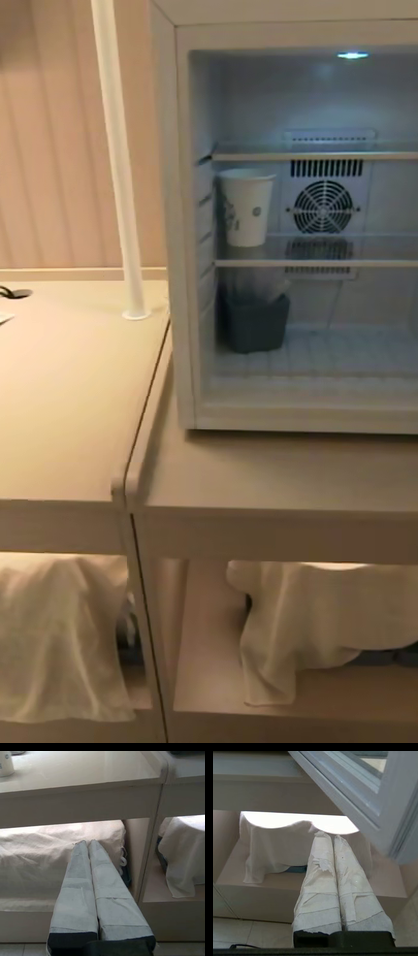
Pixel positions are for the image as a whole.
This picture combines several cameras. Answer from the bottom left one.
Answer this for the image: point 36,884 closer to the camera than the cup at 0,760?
No

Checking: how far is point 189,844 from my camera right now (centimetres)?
76.8

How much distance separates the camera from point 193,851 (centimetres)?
76.1

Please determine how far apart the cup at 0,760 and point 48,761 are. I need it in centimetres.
14.8

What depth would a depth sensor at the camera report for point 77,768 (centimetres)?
50.7

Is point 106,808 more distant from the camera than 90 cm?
No

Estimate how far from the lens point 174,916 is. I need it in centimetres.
88.6

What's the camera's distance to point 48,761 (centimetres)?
57.0

